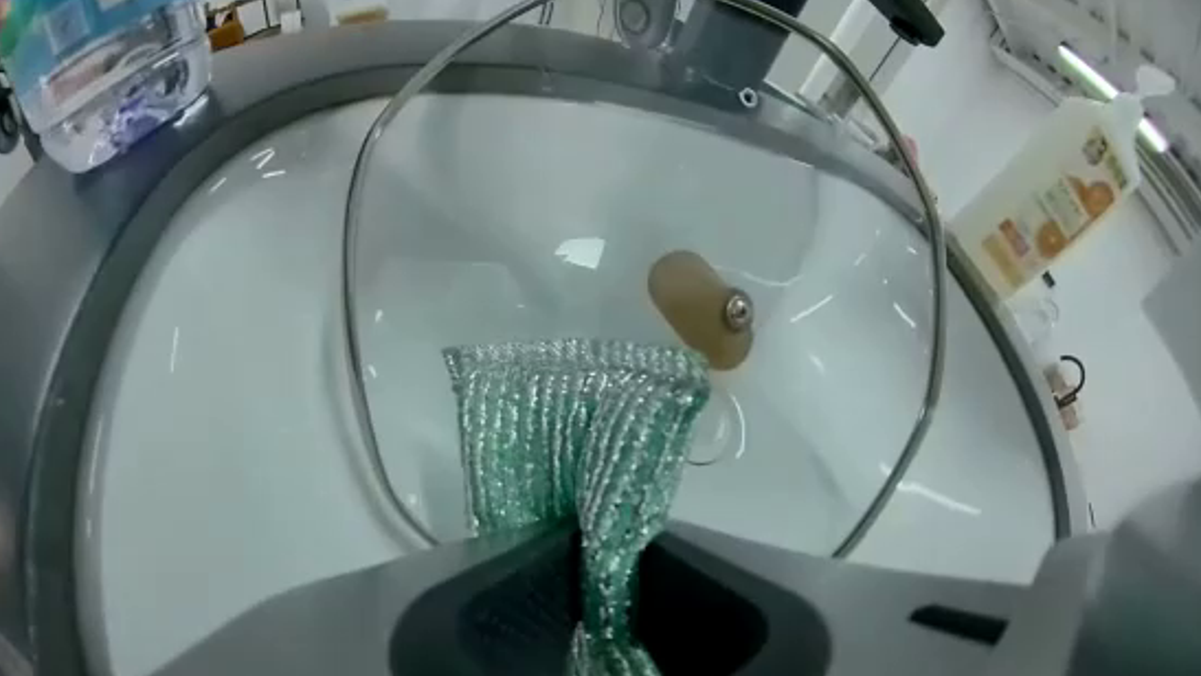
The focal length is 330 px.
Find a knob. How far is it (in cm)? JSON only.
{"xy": [699, 308], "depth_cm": 15.4}
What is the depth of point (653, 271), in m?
0.18
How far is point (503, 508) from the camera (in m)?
0.10
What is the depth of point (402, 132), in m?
0.10
